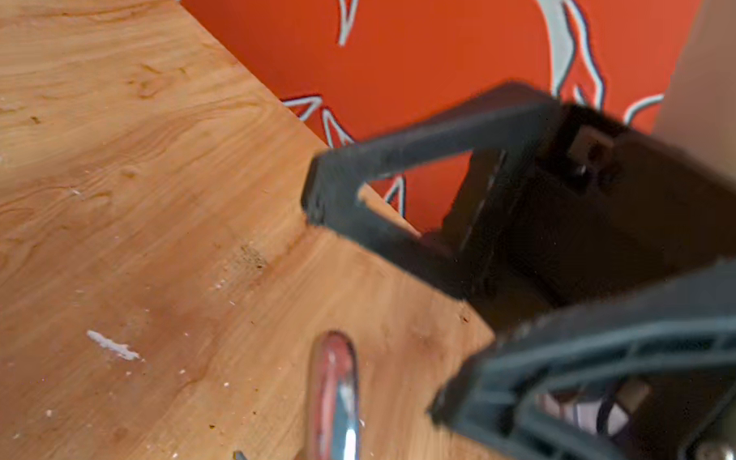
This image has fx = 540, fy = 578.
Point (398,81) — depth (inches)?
around 25.6in
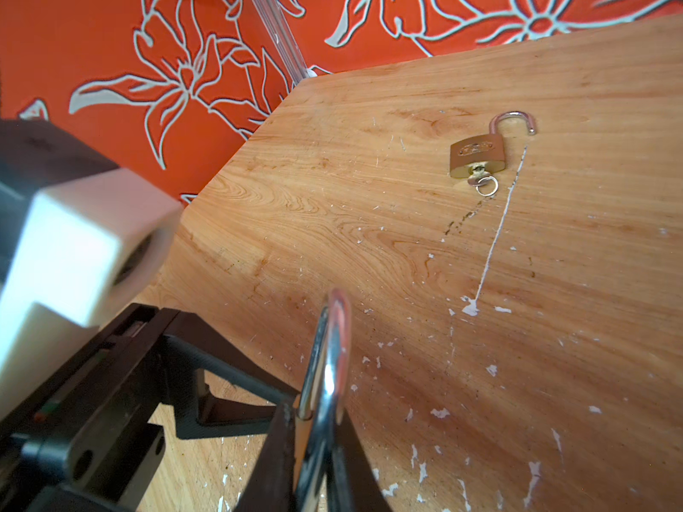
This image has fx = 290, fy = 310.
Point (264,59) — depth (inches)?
around 25.9in
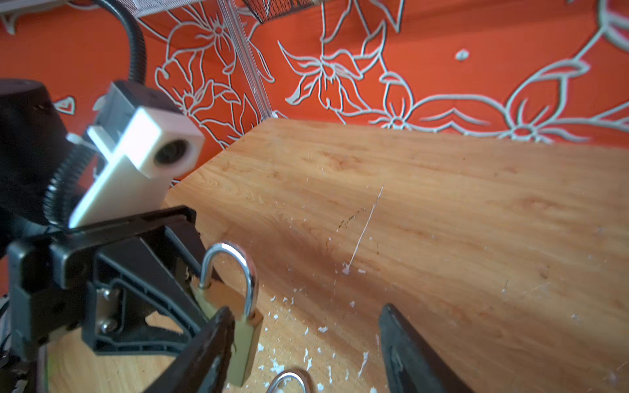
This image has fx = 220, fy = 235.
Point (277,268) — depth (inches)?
around 13.3in
